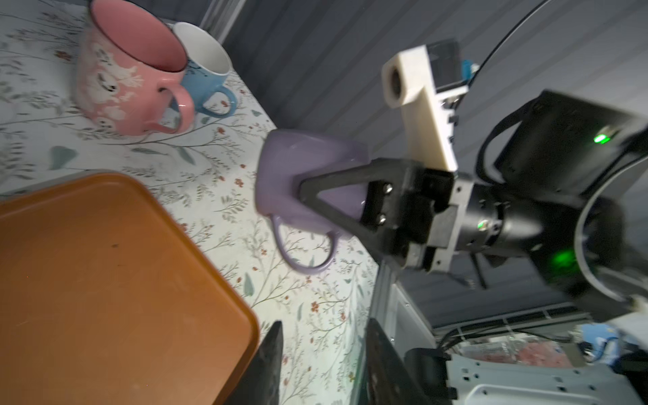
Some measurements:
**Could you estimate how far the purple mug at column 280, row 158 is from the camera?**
~7.0 inches

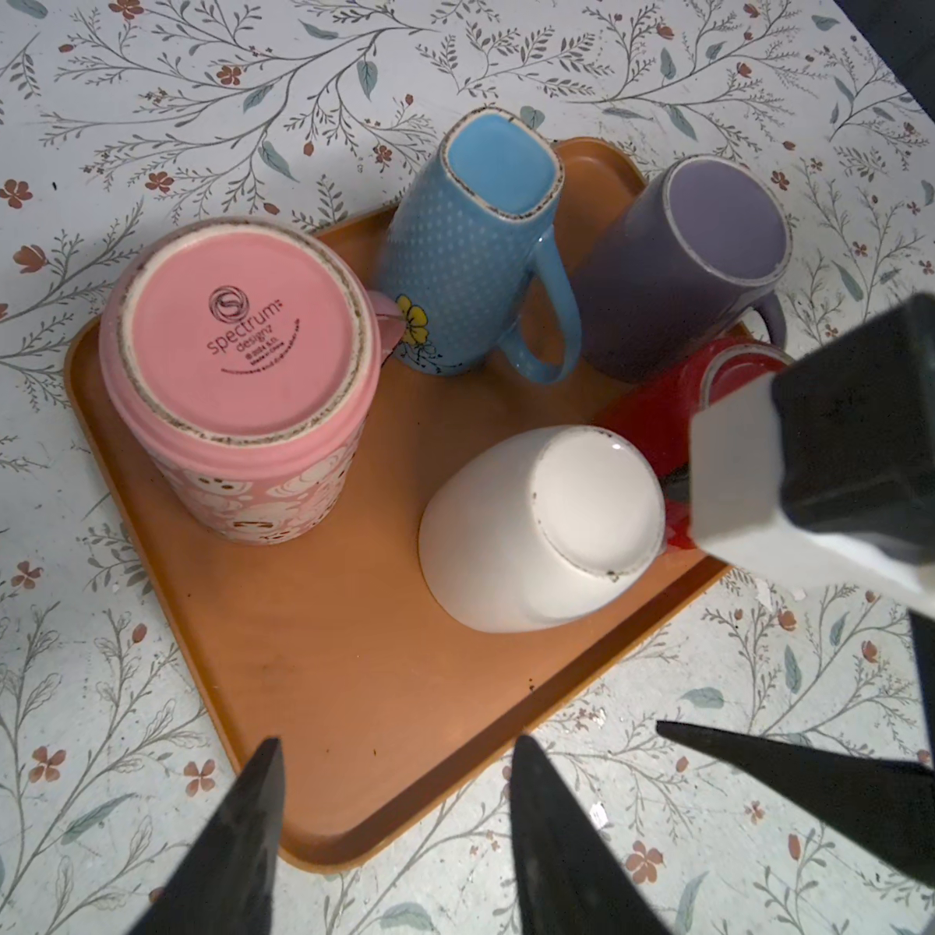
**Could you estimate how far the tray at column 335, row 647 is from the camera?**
~9.9 inches

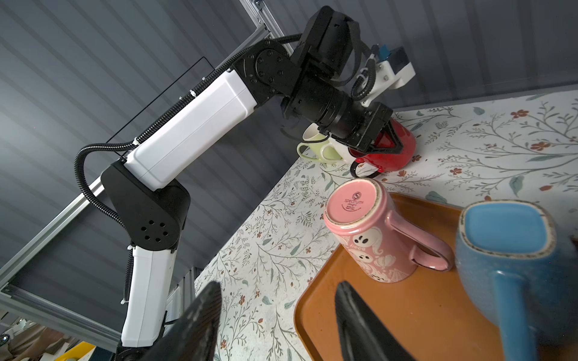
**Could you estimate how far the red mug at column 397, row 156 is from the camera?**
~14.4 inches

